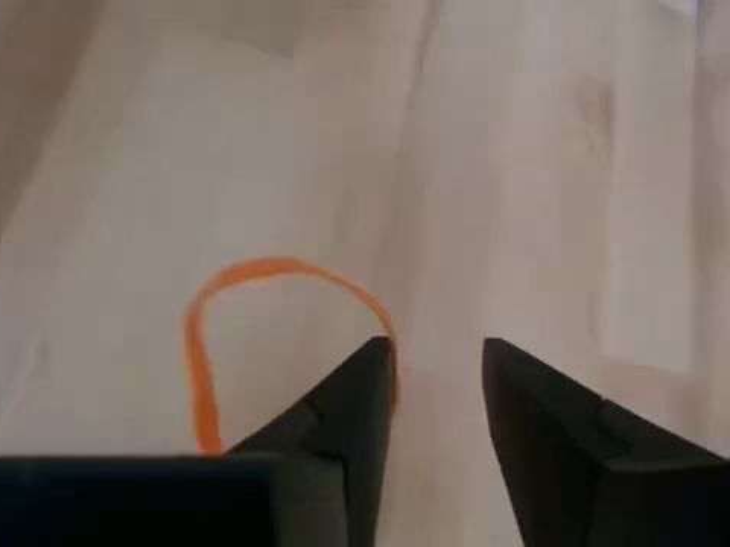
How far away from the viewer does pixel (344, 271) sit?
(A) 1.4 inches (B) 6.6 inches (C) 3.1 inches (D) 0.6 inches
B
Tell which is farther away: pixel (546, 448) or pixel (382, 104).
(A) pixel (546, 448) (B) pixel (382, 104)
B
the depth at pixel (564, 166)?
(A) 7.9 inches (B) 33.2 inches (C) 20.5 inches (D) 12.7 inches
A
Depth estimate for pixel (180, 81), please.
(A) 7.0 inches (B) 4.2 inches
A
